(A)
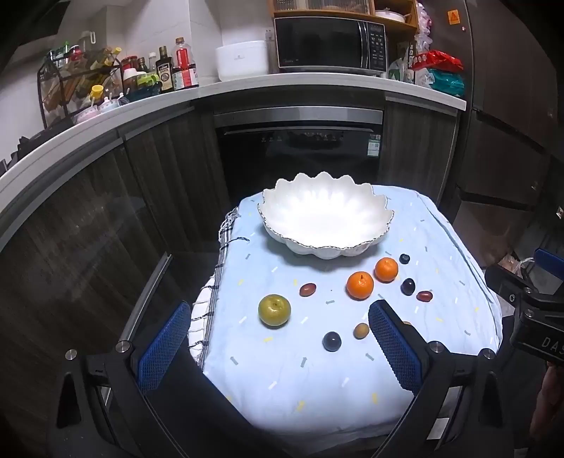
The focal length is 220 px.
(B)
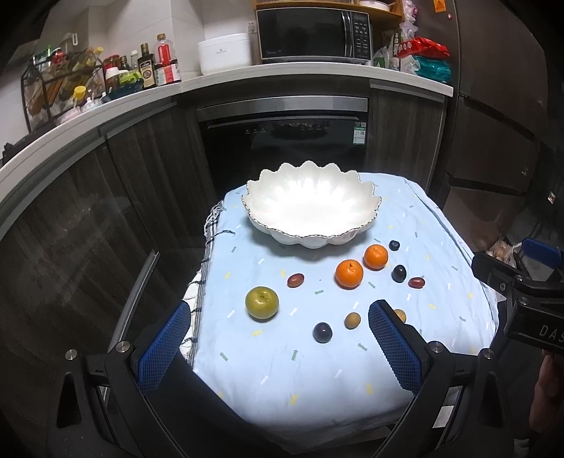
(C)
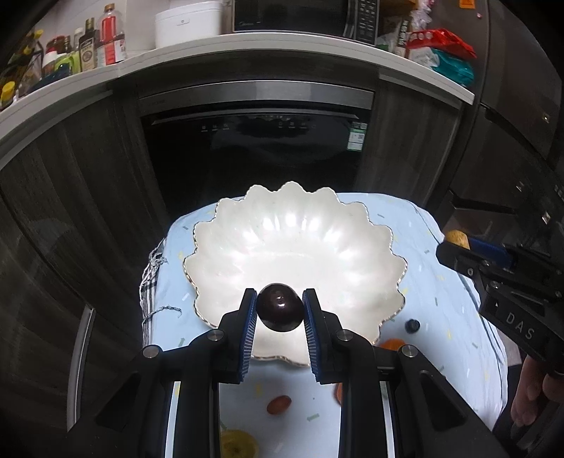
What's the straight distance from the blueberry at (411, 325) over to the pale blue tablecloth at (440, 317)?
distance from the blueberry at (411, 325) to the pale blue tablecloth at (440, 317) is roughly 70 mm
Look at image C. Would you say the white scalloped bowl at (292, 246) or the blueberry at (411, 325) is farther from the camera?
Of the pair the white scalloped bowl at (292, 246) and the blueberry at (411, 325), the one farther out is the white scalloped bowl.
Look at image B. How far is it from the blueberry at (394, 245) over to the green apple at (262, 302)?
The 3D distance between the blueberry at (394, 245) and the green apple at (262, 302) comes to 273 mm.
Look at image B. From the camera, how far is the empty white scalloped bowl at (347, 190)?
Along the camera's viewing axis, the empty white scalloped bowl at (347, 190) is 491 mm out.
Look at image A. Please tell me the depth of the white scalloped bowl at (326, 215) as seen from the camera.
Measured from the camera, the white scalloped bowl at (326, 215) is 503 mm away.
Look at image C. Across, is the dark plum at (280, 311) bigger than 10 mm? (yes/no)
yes
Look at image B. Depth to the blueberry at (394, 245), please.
Relative to the camera, the blueberry at (394, 245) sits at a depth of 375 mm.
